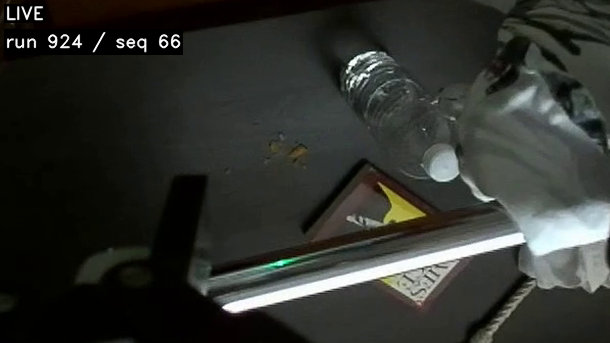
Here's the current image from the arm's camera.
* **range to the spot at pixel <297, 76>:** 75 centimetres.
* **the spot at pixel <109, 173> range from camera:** 76 centimetres.
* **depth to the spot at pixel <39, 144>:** 73 centimetres.
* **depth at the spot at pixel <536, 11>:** 42 centimetres.
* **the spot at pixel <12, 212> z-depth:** 76 centimetres.
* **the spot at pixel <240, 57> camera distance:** 72 centimetres.
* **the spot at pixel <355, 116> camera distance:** 78 centimetres.
